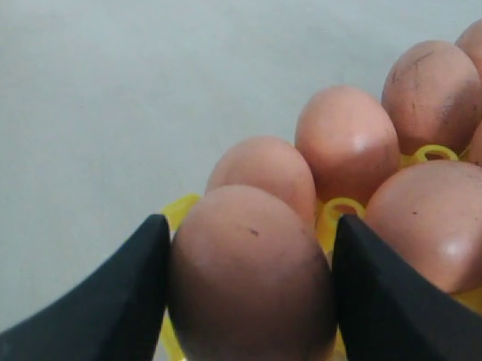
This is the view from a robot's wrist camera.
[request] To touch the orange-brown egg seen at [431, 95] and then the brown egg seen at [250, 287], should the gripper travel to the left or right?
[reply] left
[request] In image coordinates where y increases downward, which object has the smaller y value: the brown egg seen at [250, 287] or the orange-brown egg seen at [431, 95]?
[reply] the orange-brown egg
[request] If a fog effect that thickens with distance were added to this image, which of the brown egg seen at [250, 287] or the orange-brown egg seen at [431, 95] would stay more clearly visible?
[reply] the brown egg
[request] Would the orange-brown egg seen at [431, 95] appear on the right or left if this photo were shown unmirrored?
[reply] right
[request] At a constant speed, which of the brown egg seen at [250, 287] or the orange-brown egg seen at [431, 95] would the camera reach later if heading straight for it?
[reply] the orange-brown egg
